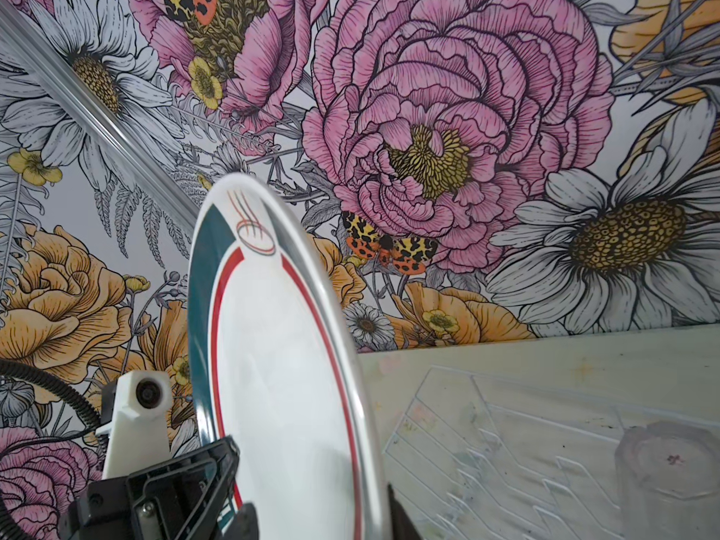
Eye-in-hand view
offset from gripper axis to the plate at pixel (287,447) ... Left by 0.5 inches; down by 1.2 inches.
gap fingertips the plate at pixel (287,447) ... 2.5 inches.
